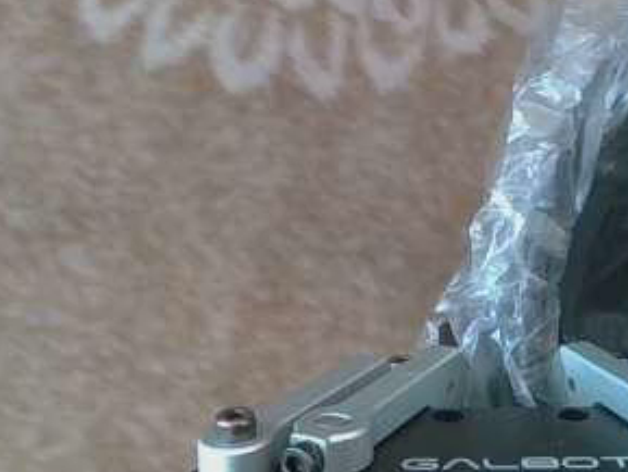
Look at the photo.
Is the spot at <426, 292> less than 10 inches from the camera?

no

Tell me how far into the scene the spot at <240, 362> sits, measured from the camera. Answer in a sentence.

From the lens, the spot at <240, 362> is about 18.2 inches away.

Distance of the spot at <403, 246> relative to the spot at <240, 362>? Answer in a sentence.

The segment joining the spot at <240, 362> and the spot at <403, 246> has a length of 4.1 inches.

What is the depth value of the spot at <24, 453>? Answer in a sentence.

The z-distance from the camera to the spot at <24, 453> is 17.8 inches.

